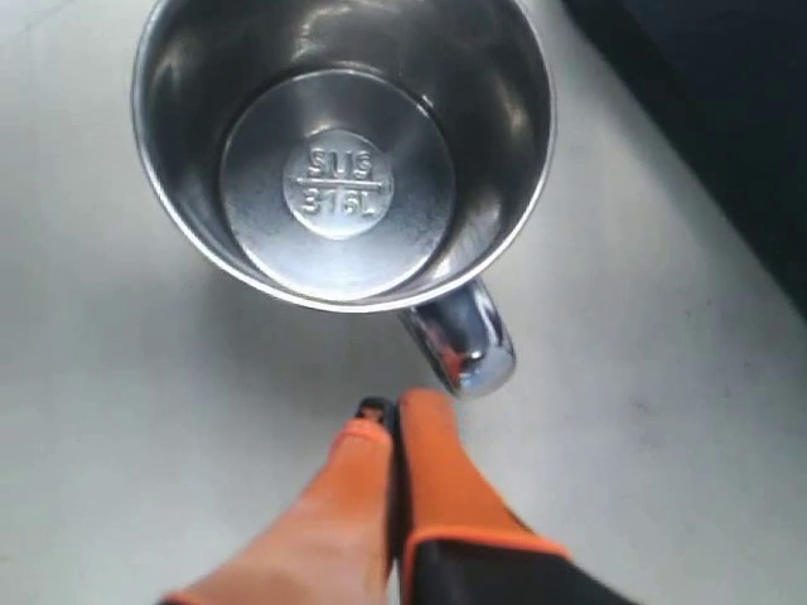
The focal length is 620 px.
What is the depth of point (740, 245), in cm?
21.5
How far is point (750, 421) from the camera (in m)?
0.209
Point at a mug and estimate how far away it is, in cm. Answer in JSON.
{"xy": [348, 151], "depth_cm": 20.1}
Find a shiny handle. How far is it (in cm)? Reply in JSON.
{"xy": [460, 333], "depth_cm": 13.1}
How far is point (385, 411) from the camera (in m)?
0.105
